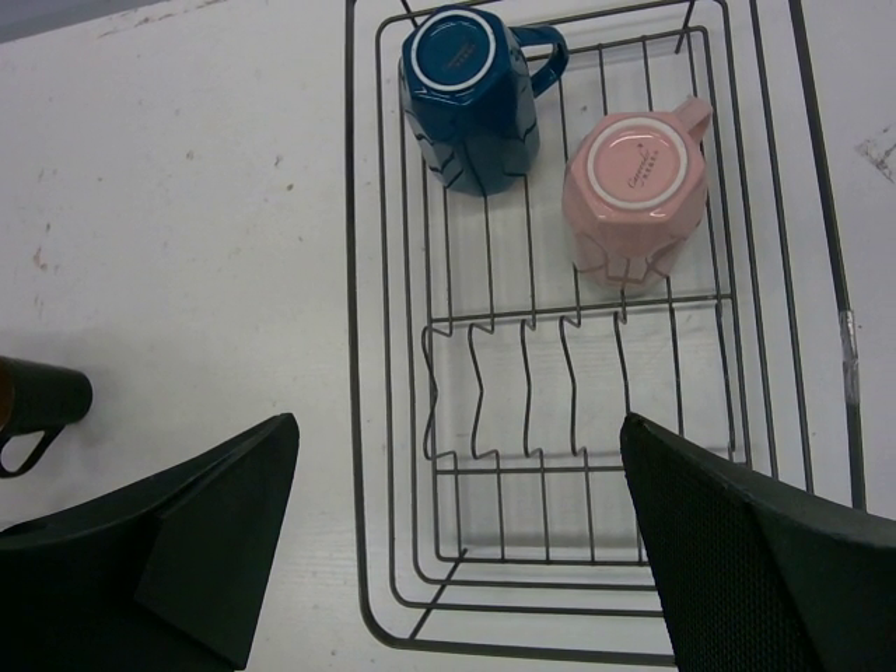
**How much more must the gripper move forward for its fingers to be level with the blue mug at [471, 91]?**
about 20.9 cm

**How far to the side of the end effector does the pale pink cup at [636, 175] lie?**
8.8 cm to the right

**Suppose you drive the end effector forward by 6.6 cm. Would you still come up short of the dish rack at [499, 371]?**
yep

